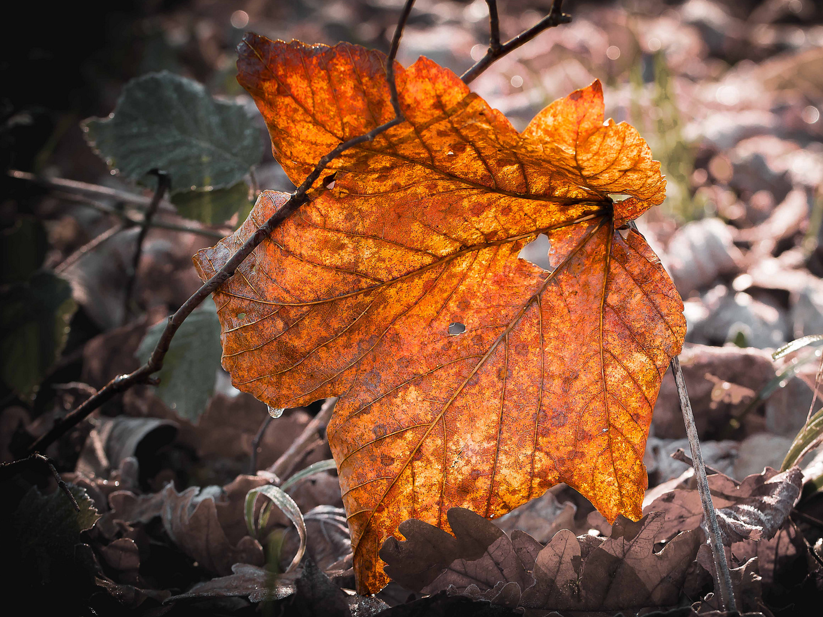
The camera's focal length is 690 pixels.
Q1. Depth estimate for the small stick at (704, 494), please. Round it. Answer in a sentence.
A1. Judging by eye, the small stick at (704, 494) is 16 centimetres from the camera.

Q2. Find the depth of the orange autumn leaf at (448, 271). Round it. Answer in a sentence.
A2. The orange autumn leaf at (448, 271) is at a depth of 17 centimetres.

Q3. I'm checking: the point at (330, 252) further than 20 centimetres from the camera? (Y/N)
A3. N

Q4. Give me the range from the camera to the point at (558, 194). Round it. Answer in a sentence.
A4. In this image, the depth of the point at (558, 194) is roughly 16 centimetres.

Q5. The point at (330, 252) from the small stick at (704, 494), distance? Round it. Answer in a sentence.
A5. distance from the point at (330, 252) to the small stick at (704, 494) is roughly 11 centimetres

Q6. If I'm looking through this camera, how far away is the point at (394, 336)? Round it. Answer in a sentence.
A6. The estimated depth of the point at (394, 336) from the camera is 17 centimetres.

